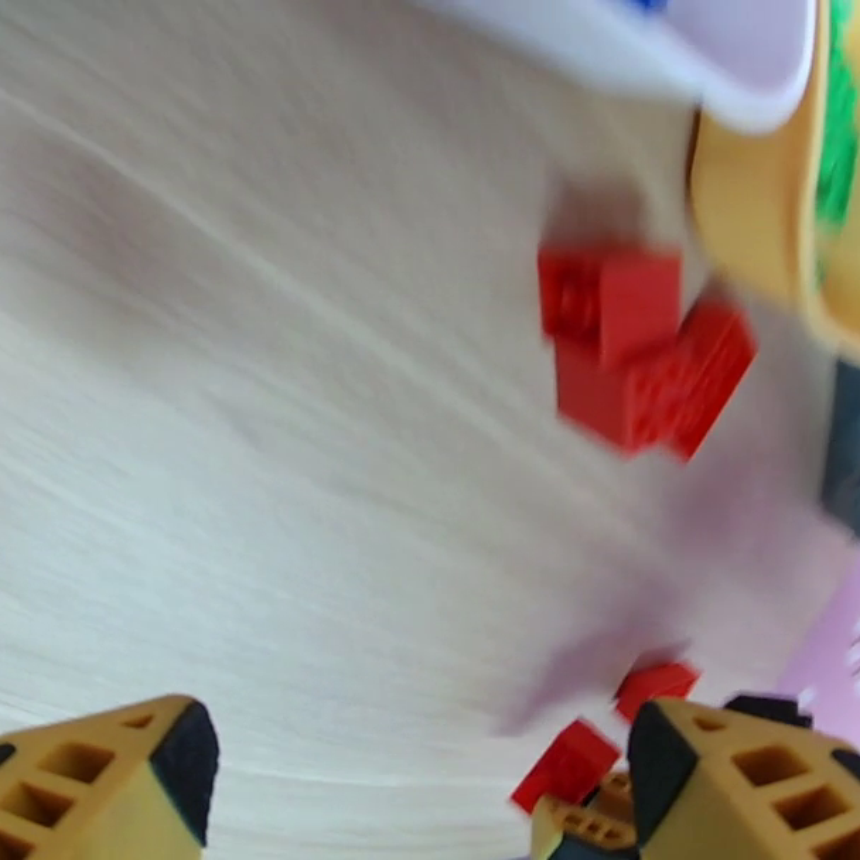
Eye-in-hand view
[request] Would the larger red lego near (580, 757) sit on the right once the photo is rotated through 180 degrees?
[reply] no
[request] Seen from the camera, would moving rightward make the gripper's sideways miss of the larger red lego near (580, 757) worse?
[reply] no
